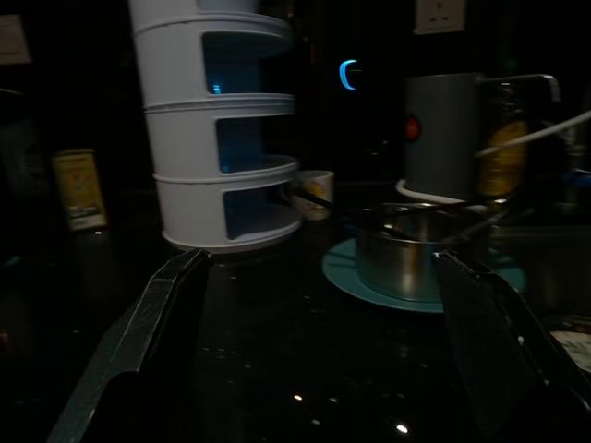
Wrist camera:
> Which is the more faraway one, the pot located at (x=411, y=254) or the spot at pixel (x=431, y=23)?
spot at pixel (x=431, y=23)
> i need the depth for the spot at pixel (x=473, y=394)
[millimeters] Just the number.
81
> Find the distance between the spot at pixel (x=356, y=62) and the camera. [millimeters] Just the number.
691
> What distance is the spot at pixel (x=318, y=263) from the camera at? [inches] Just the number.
19.3
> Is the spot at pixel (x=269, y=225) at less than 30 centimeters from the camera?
Nope
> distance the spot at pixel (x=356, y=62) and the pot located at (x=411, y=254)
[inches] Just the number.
18.0
